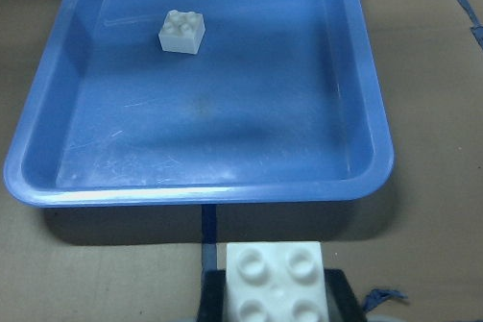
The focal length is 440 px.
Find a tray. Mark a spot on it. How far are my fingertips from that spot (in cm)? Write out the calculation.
Where the fingertips would meet: pixel (274, 301), depth ≈ 16.0 cm
Tray: pixel (272, 115), depth ≈ 35.0 cm
Forward = object depth - fingertip depth = 35.0 - 16.0 = 19.0 cm
Right of the fingertips ≈ 1.1 cm
Down from the fingertips ≈ -7.5 cm
Distance = √(forward² + right² + down²) = √(19.0² + 1.1² + (-7.5)²) = 20.5 cm
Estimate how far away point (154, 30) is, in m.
0.42
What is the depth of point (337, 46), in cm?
37.6
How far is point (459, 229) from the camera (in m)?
0.29
